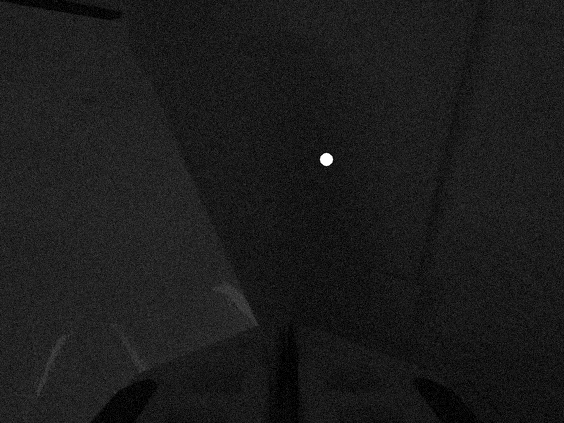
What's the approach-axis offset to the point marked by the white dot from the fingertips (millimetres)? about 21 millimetres
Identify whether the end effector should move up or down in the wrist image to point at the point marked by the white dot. up
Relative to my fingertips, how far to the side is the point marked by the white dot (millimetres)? 11 millimetres to the right
